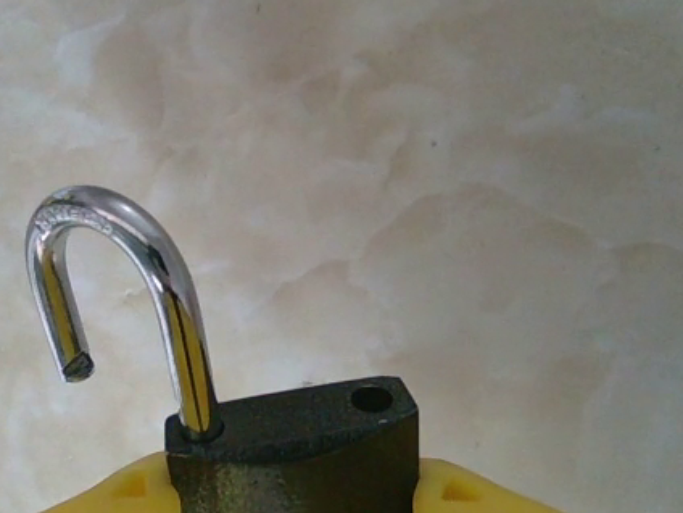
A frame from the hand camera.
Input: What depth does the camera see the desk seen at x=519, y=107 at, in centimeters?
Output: approximately 12.6 cm
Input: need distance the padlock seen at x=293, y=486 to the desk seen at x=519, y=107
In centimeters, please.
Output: approximately 8.5 cm
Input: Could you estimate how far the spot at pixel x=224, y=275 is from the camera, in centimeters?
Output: approximately 14.5 cm
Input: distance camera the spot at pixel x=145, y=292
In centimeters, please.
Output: approximately 15.1 cm
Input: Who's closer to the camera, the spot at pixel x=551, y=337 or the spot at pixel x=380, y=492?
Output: the spot at pixel x=380, y=492
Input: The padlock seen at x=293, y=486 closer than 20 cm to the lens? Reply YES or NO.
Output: YES
